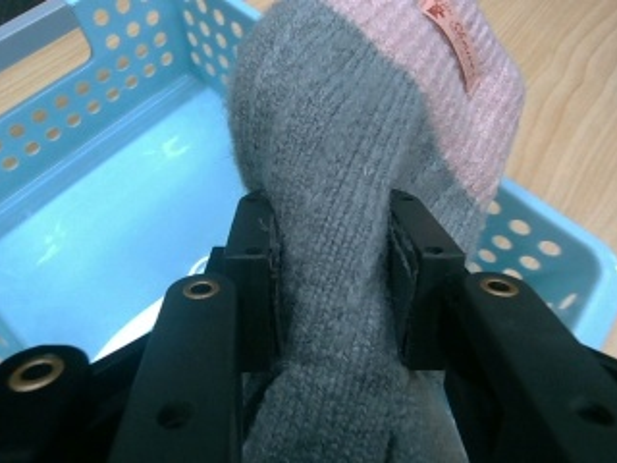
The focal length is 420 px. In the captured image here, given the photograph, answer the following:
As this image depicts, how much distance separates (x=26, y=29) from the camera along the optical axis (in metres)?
0.210

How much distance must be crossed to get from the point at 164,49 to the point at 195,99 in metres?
0.038

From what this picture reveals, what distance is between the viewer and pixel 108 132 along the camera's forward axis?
0.922 ft

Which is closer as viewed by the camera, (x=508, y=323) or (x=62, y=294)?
(x=508, y=323)

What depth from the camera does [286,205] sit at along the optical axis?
0.320 ft

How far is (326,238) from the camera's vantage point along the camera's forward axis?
0.093m

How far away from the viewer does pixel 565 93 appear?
0.321 metres

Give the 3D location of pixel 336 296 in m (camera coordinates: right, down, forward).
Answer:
(0.006, 0.014, 0.090)

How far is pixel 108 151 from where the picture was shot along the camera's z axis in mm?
277

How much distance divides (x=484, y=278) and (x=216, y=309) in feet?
0.157

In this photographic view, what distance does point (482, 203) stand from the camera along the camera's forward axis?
129 millimetres

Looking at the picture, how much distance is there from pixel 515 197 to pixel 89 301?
22.5 centimetres

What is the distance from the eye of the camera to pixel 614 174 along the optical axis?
11.42 inches

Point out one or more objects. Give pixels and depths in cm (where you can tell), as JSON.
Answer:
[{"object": "grey knit", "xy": [328, 232], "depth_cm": 9.3}, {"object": "pink cuff", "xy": [465, 99]}]

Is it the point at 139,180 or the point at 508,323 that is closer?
the point at 508,323

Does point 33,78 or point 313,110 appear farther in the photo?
point 33,78

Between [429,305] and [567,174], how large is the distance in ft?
0.865

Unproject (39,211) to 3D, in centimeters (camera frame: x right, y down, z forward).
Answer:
(-16.7, -1.3, 25.5)
